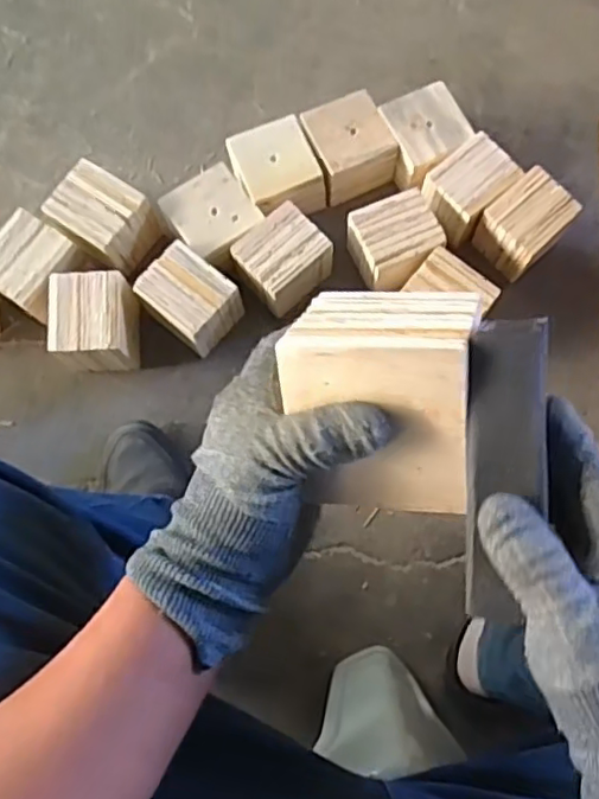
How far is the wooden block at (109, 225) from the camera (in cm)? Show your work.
Edges: (61, 180), (151, 251)
Real size ≈ 14.1 cm
Apparent size = sqrt((151 - 61)^2 + (251 - 180)^2) = 115 px
Focal length ≈ 710 px
Distance from the camera = focal length * real size / apparent size = 710 * 14.1 / 115 = 87.1 cm
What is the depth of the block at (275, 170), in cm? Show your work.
Edges: (273, 121), (309, 214)
Real size ≈ 12.7 cm
Apparent size = sqrt((309 - 273)^2 + (214 - 121)^2) = 100 px
Distance from the camera = focal length * real size / apparent size = 710 * 12.7 / 100 = 90.2 cm
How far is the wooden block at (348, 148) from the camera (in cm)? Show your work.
Edges: (334, 100), (369, 192)
Real size ≈ 12.6 cm
Apparent size = sqrt((369 - 334)^2 + (192 - 100)^2) = 98 px
Distance from the camera = focal length * real size / apparent size = 710 * 12.6 / 98 = 91.3 cm
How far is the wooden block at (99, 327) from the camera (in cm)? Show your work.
Edges: (93, 270), (93, 371)
Real size ≈ 11.9 cm
Apparent size = 371 - 270 = 101 px
Distance from the camera = focal length * real size / apparent size = 710 * 11.9 / 101 = 83.7 cm
